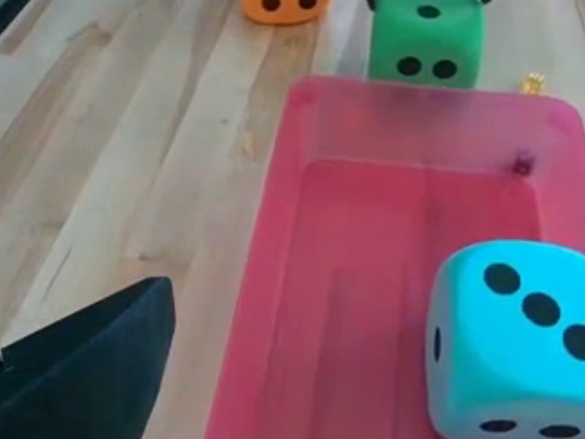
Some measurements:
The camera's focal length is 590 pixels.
i need the depth for pixel 315,335
Tell me briefly.
Close to 13.2 inches.
i need the depth for pixel 94,362
Tell me briefly.
Close to 3.2 inches.
i need the depth for pixel 508,161
Tell me briefly.
Close to 15.7 inches.
